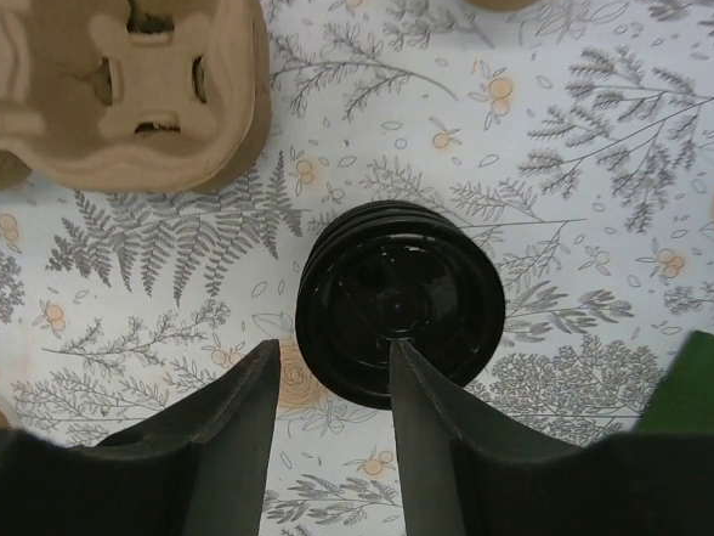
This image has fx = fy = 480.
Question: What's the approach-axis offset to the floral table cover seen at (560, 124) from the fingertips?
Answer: Approx. 6.3 in.

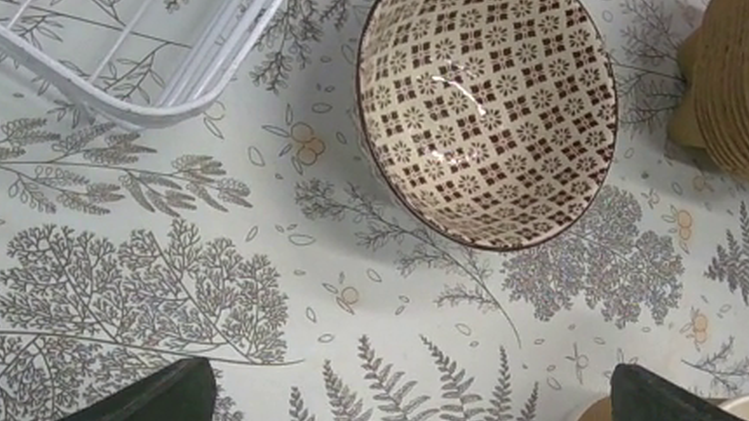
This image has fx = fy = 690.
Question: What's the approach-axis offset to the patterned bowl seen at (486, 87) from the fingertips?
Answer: Approx. 7.5 in.

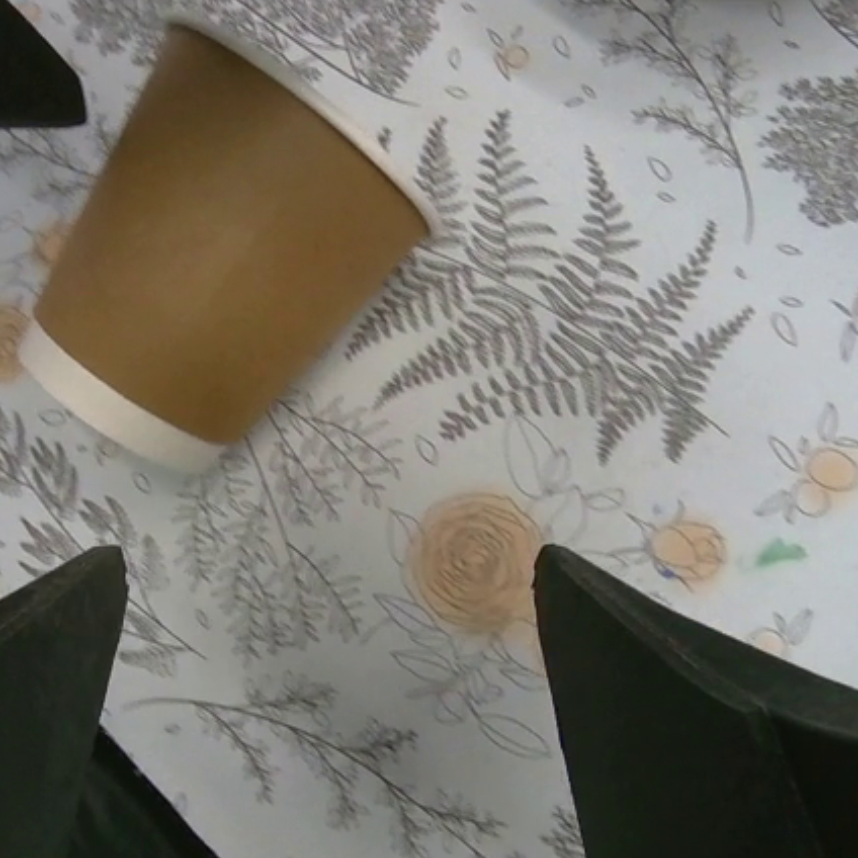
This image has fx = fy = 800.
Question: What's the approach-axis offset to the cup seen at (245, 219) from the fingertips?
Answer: Approx. 2.9 in.

